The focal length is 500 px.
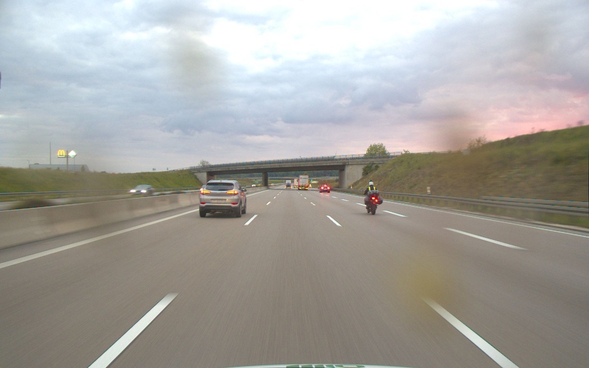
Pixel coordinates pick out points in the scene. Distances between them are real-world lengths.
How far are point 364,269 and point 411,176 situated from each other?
6313 cm

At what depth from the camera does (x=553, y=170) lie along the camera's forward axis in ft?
103

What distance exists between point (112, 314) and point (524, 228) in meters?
16.9

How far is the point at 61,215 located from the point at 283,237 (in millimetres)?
6441

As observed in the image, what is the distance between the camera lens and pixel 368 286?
7.72 meters

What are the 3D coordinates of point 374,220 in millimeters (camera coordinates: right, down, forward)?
(3437, 1703, 22731)

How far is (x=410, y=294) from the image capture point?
23.5 feet

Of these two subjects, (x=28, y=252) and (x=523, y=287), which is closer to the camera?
(x=523, y=287)

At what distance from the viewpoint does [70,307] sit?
639 centimetres

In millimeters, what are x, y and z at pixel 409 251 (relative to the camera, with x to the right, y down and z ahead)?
(2622, 1610, 11804)

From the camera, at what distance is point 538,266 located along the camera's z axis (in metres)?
9.85

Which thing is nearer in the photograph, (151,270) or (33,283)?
(33,283)

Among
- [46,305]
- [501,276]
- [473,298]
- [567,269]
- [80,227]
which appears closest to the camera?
[46,305]

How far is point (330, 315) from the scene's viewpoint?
6.03m

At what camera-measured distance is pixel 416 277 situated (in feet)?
28.3

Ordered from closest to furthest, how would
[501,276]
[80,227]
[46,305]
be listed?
1. [46,305]
2. [501,276]
3. [80,227]

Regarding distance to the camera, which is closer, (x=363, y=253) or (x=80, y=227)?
(x=363, y=253)

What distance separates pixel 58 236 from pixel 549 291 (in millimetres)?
12093

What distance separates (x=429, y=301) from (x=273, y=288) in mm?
2318

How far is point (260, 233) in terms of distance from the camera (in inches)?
634

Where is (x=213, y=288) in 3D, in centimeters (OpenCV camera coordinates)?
(-132, 157, 758)

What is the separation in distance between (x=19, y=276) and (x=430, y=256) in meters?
8.13

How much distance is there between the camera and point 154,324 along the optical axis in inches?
222
